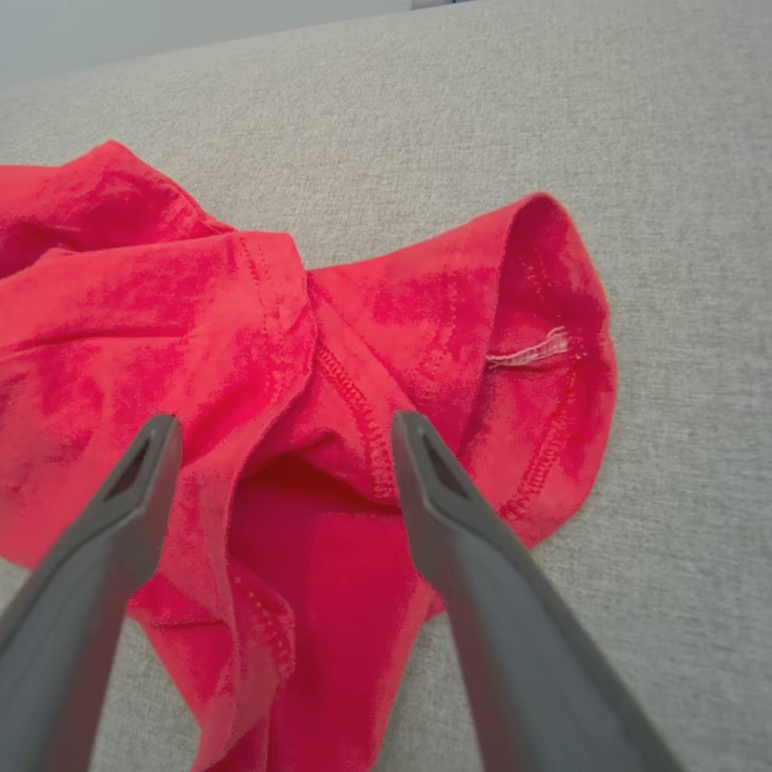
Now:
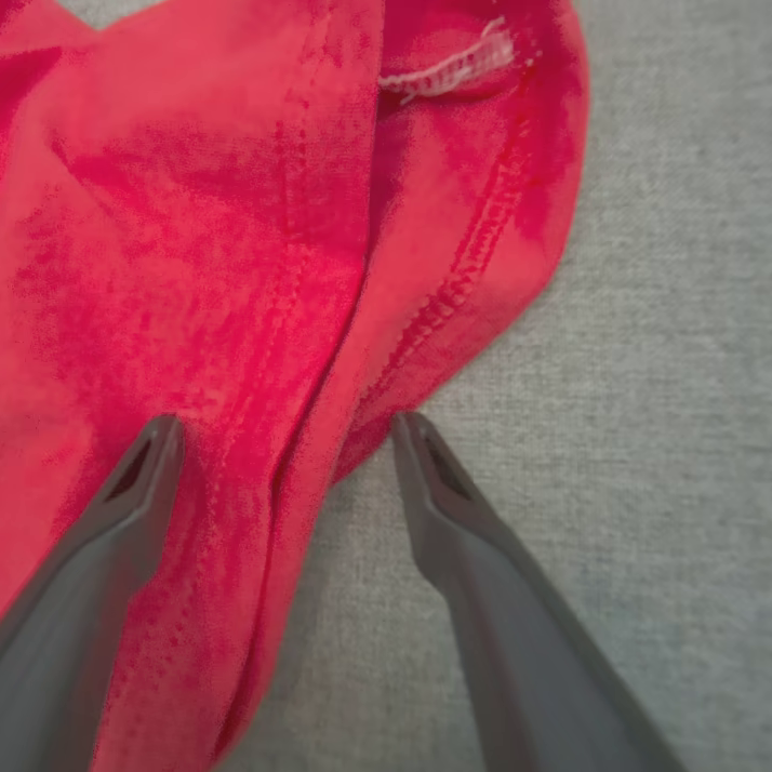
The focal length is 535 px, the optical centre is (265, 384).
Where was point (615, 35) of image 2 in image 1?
[637, 343]
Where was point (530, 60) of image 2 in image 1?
[578, 355]
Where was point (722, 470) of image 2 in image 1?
[697, 659]
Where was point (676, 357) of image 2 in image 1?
[667, 573]
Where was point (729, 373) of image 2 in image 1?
[704, 590]
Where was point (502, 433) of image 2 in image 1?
hidden
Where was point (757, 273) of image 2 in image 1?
[725, 523]
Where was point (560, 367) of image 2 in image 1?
[587, 567]
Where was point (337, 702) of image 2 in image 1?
out of view
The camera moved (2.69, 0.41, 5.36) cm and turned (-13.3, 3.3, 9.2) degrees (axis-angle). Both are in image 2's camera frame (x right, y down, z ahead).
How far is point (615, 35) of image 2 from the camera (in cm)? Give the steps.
Same point in image 1: (637, 343)
Lens distortion: too large to triangulate
Depth ≈ 10.7 cm
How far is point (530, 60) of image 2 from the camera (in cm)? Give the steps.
Same point in image 1: (578, 355)
Lens distortion: small
Without the rotation = (578, 355) rotated by (13.3, -3.3, -9.2) degrees = (534, 181)
Disparity in y = 181 - 60 = 121 px
Pixels from centre = 181 - 384 = -203 px
Depth = (focal length * move down - pixels from centre * move ahead) / disparity = (535 * 0.41 - (-203) * 5.36) / 121 = (219.35 - (-1088.08)) / 121 = 1307.43 / 121 = 10.8 cm
